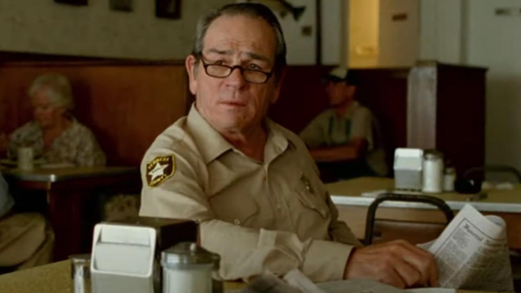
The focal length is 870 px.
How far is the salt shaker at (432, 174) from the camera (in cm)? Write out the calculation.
Edge pixels: (433, 150), (432, 193)
Physical size ≈ 19.0 cm
Size in the image = √((433 − 432)² + (193 − 150)²) = 43 px
Depth = focal length × physical size ÷ size in the image = 870 × 19.0 ÷ 43 = 384.4 cm
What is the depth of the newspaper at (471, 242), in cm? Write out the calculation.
Edge pixels: (418, 245), (508, 245)
Physical size ≈ 17.7 cm
Size in the image = 508 − 418 = 90 px
Depth = focal length × physical size ÷ size in the image = 870 × 17.7 ÷ 90 = 171.1 cm
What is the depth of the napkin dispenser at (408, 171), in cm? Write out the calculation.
Edge pixels: (408, 148), (408, 190)
Physical size ≈ 18.7 cm
Size in the image = 190 − 148 = 42 px
Depth = focal length × physical size ÷ size in the image = 870 × 18.7 ÷ 42 = 387.4 cm
